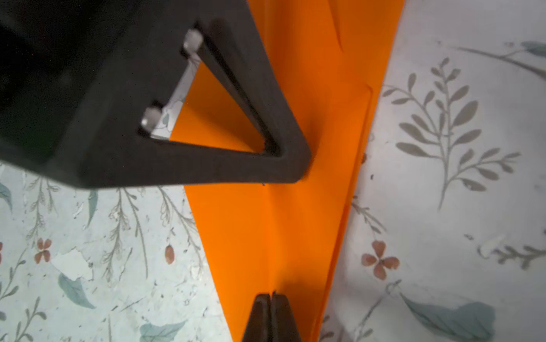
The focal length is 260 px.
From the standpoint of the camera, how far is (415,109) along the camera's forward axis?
0.345ft

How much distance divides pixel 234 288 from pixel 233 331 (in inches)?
0.63

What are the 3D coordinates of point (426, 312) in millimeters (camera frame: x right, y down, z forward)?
(54, 47, 94)

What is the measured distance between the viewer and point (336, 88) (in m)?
0.116

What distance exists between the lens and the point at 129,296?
132mm

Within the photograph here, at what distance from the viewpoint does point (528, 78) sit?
9.5 centimetres

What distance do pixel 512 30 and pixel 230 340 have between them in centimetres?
16.4

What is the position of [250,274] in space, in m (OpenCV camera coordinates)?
(-0.010, 0.042, 0.114)

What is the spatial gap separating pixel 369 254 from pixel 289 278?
1.32 inches

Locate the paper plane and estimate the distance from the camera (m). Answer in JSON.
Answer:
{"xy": [304, 225], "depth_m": 0.110}

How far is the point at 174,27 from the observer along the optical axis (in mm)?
59

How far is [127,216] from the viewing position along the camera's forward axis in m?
0.141

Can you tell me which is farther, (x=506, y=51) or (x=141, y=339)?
(x=141, y=339)

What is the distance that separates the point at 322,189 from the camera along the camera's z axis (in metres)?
0.110

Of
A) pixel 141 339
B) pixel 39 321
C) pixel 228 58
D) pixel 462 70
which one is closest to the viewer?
pixel 228 58

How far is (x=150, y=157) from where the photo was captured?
0.210ft

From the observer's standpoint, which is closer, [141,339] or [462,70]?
[462,70]

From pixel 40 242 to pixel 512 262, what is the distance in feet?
0.763
